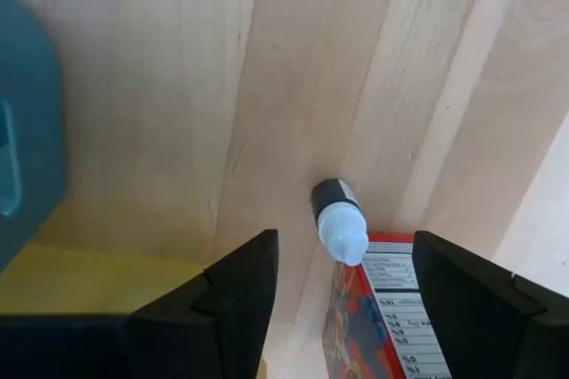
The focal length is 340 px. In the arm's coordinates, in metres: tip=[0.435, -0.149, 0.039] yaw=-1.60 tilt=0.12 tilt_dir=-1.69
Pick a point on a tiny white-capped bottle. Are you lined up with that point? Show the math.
Tiny white-capped bottle: at (338, 217)
Going straight down, the gripper lands at: (345, 234)
Error right in the picture ≈ -0.001 m
Error up in the picture ≈ 0.003 m
Picture right, in the arm's axes = (cos(yaw), sin(yaw)) = (cos(-1.60), sin(-1.60)) = (-0.029, -1.000)
Picture up, in the arm's axes = (-sin(yaw), cos(yaw)) = (1.000, -0.029)
Move = error right * picture right + error up * picture up = -0.001 * (-0.029, -1.000) + 0.003 * (1.000, -0.029) = (0.003, 0.001) m
Target = tip + move = (0.435, -0.149) + (0.003, 0.001) = (0.438, -0.148) m
Distance to move = sqrt(0.003^2 + 0.001^2) = 0.003 m
Lined up (within 0.02 m)? 0.003 < 0.02, so yes
